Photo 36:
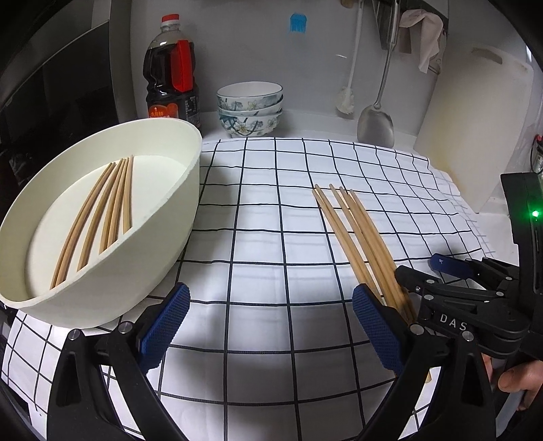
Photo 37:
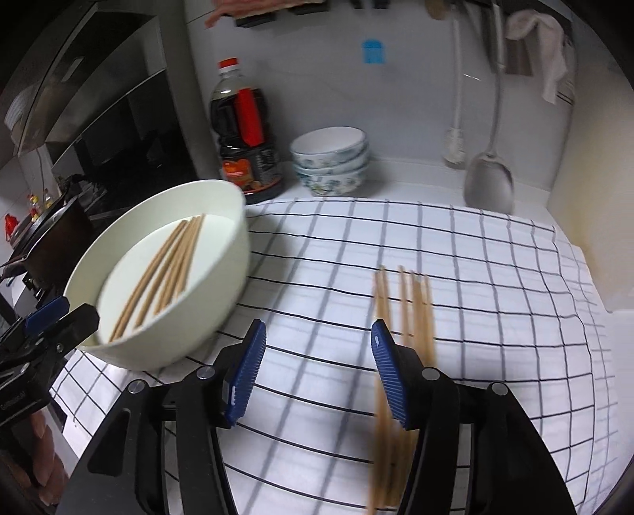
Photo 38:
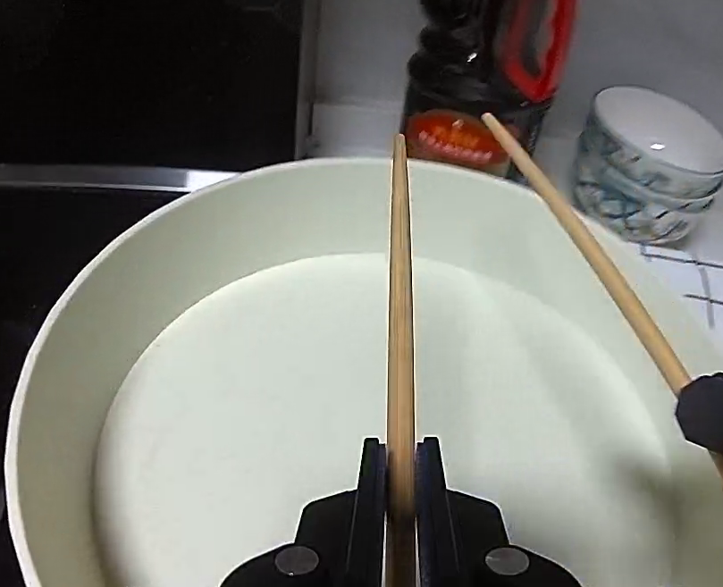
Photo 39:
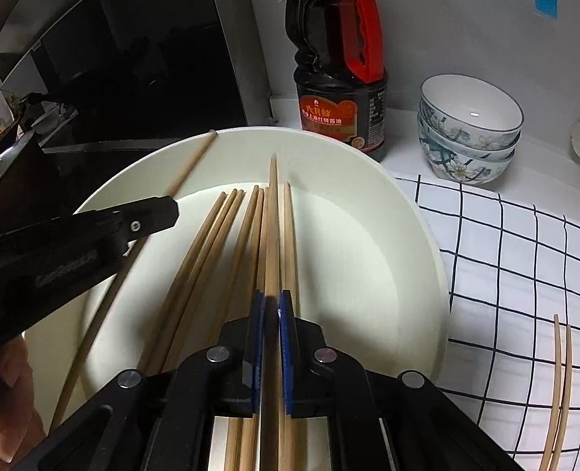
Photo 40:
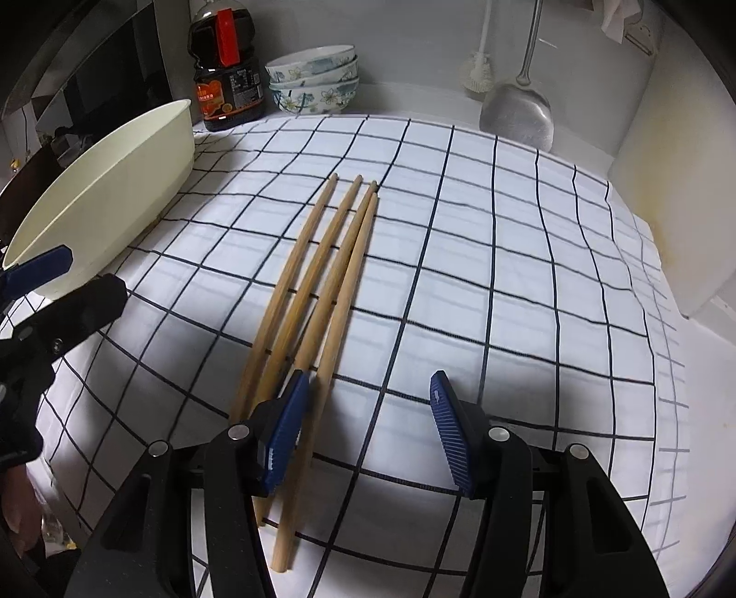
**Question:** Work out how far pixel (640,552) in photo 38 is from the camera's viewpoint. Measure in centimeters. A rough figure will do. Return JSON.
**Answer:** {"answer_cm": 20}

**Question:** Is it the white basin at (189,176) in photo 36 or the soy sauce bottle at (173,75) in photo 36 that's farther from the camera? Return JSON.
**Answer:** {"answer": "soy sauce bottle"}

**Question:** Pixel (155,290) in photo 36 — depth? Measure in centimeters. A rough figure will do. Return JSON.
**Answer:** {"answer_cm": 15}

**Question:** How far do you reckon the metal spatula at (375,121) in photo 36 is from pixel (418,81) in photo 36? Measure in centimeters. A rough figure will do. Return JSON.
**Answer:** {"answer_cm": 23}

